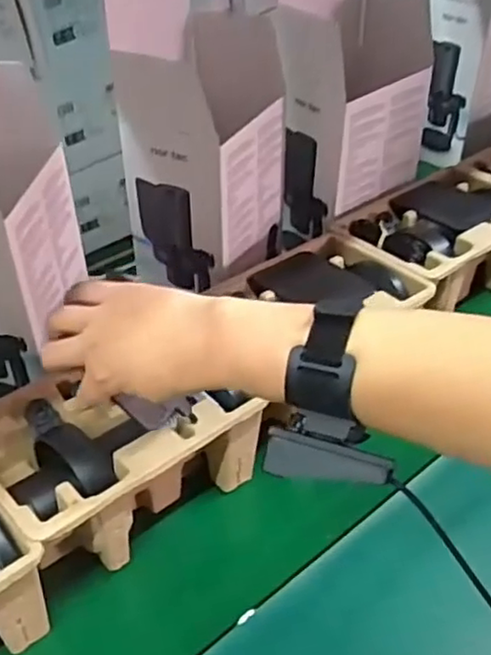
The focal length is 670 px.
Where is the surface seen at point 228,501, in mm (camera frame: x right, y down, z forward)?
(-16, 162, 606)

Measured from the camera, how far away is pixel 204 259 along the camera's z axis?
71.6 centimetres

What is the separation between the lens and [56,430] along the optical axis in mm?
533

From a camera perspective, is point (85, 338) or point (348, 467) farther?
point (85, 338)

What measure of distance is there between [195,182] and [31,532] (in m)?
0.381

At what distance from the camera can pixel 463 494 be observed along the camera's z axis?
543 mm

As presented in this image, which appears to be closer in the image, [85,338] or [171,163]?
[85,338]

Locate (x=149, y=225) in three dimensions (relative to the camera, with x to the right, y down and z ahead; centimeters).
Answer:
(-10.4, -10.7, 72.4)

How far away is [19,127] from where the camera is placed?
671mm

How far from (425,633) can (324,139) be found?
0.520 metres

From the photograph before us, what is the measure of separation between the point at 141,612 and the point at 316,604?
174 mm

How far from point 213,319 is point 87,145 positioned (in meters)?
0.546

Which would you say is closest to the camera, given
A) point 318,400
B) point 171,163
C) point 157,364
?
point 318,400

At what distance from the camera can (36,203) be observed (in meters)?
0.583

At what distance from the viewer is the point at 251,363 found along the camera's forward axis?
1.174ft

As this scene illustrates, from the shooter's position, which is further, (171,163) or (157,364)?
(171,163)

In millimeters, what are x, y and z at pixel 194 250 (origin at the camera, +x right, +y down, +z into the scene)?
(-55, -80, 715)

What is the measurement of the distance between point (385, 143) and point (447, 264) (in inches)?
7.07

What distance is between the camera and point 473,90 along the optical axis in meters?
1.060

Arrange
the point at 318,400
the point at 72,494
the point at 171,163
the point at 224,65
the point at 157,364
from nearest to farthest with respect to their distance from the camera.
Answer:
1. the point at 318,400
2. the point at 157,364
3. the point at 72,494
4. the point at 171,163
5. the point at 224,65

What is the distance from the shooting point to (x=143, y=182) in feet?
2.294

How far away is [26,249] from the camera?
22.05 inches

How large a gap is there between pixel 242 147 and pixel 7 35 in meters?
0.275
